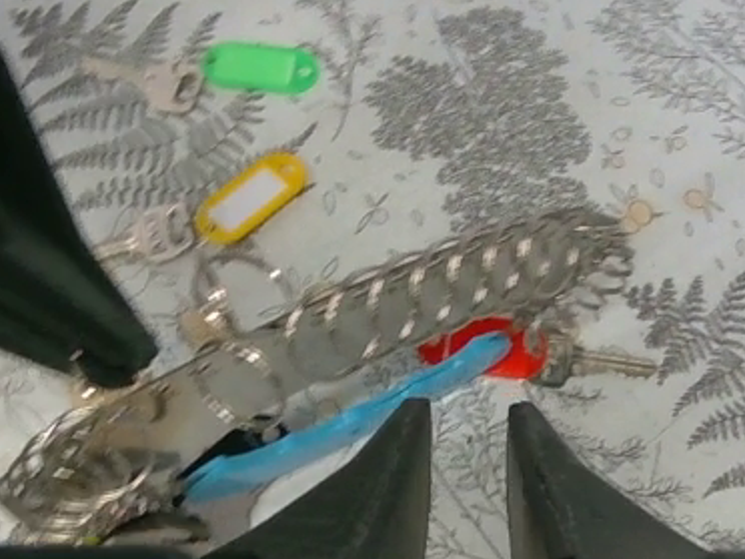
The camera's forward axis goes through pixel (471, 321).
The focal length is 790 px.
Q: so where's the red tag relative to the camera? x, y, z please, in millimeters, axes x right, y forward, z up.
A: (19, 277, -15)
